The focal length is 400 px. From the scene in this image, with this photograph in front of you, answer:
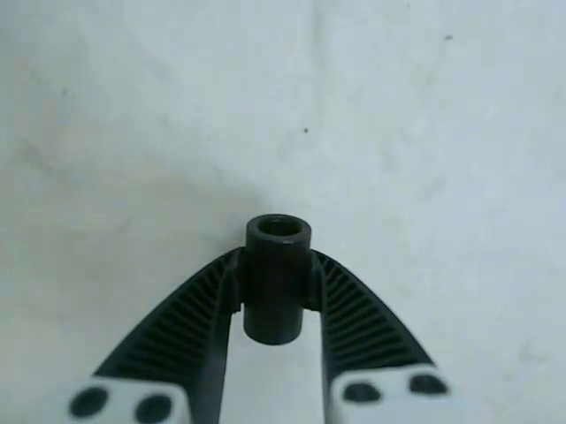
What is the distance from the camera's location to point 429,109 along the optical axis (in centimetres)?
15.4

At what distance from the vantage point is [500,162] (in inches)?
6.36

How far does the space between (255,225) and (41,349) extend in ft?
0.384

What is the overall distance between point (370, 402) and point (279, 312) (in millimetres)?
53

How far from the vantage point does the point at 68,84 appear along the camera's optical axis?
0.142m

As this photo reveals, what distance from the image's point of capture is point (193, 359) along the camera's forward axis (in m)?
0.088

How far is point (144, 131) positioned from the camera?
0.485 ft

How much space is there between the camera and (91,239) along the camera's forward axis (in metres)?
0.158

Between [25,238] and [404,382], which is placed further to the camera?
[25,238]

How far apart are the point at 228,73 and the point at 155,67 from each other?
1.01 inches

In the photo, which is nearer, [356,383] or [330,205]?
[356,383]

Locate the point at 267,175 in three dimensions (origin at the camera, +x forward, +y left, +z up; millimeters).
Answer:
(156, 9, 15)

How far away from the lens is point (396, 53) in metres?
0.147

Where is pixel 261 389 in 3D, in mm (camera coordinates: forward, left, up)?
(182, 13, -80)

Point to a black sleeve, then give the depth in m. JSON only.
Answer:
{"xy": [276, 277], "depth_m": 0.122}

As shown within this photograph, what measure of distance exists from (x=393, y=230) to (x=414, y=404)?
0.319 ft

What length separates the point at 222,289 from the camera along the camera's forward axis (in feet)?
0.368
